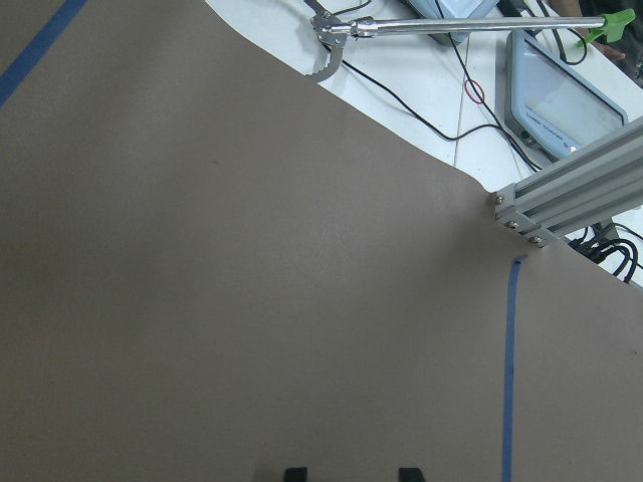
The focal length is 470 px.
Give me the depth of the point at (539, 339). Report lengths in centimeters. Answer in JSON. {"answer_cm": 41.3}
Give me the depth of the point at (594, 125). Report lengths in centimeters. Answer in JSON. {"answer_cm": 80.0}
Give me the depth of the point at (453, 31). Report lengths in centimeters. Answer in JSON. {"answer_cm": 63.1}
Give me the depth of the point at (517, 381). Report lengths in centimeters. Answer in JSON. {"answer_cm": 38.2}
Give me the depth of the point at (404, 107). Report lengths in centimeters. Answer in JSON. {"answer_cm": 60.5}
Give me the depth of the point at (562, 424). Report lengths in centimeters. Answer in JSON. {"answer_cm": 39.0}
